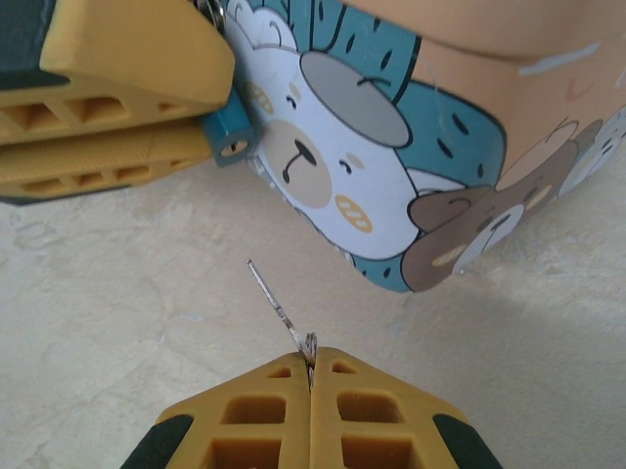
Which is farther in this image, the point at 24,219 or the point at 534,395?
the point at 24,219

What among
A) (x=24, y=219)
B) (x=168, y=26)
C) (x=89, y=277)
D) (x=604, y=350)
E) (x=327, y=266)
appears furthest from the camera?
(x=24, y=219)

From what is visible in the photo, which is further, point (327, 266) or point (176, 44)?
point (327, 266)

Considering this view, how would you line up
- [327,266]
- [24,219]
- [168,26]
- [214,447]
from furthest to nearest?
[24,219] > [327,266] > [168,26] > [214,447]

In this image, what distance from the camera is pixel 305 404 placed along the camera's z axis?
6.8cm

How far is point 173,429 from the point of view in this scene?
0.06m

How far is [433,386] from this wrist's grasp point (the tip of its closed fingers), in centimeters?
6.9

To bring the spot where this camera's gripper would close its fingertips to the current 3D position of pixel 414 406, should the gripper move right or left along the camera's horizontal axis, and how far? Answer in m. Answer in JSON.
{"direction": "right", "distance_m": 0.017}

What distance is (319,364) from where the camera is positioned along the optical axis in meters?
0.08

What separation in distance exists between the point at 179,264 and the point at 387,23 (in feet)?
0.56

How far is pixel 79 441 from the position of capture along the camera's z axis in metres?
0.18

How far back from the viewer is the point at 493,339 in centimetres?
14.1

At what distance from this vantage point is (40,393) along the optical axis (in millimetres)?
203

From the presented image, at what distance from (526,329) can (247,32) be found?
0.13 m

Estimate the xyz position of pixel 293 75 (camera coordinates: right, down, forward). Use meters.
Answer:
(-0.004, -0.035, 0.086)

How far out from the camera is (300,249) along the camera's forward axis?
0.601 feet

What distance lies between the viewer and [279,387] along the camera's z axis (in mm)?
74

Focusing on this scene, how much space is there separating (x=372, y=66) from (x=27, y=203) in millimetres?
113

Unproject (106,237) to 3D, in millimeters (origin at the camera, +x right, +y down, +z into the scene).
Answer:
(-124, 4, 232)

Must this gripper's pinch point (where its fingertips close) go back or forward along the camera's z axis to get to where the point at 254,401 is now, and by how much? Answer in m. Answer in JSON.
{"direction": "back", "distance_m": 0.021}

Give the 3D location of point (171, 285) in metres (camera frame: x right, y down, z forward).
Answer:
(-0.073, 0.028, 0.201)

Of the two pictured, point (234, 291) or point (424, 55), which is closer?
point (424, 55)

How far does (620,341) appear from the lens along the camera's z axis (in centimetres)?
12.8

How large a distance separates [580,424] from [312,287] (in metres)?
0.11

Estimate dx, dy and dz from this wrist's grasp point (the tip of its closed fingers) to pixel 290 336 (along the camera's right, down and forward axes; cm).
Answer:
(-0.9, 1.2, 7.4)

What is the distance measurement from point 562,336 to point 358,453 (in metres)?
0.11

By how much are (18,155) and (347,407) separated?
10.2 centimetres
